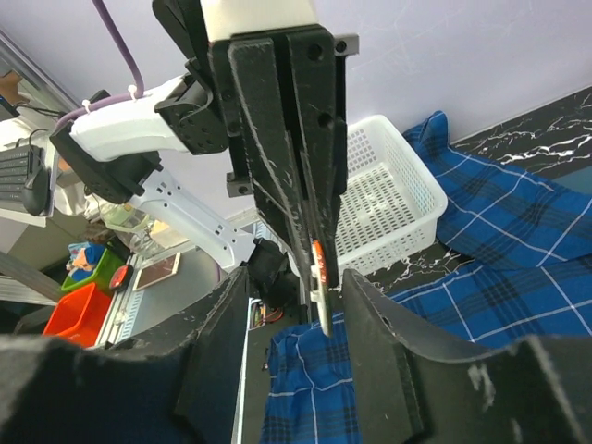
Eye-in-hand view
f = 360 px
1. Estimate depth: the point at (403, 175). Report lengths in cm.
69.9
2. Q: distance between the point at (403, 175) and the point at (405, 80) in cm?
19.6
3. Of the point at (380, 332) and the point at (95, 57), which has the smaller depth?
point at (380, 332)
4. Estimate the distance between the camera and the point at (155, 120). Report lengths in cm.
35.6
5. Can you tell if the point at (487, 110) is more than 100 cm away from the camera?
nope
